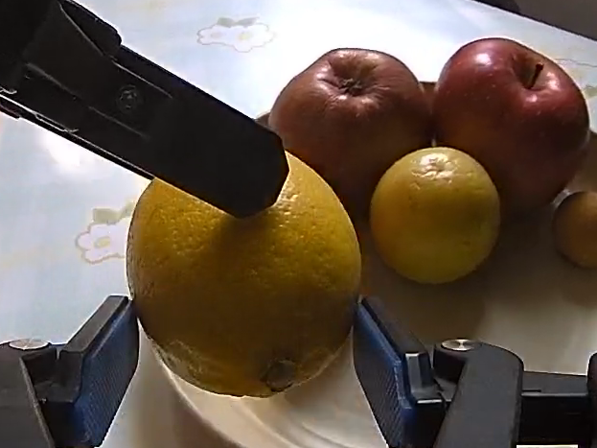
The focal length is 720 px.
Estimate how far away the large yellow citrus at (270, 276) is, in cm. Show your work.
True span ≈ 4.6 cm
Opposite edges: (135, 301), (360, 260)
Apparent span = √((360 − 135)² + (301 − 260)²) = 229 px
Distance from the camera = focal length × true span / apparent span = 720 × 4.6 / 229 = 14.5 cm
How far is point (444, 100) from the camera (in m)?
0.26
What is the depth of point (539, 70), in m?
0.26
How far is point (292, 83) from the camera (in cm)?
27.1
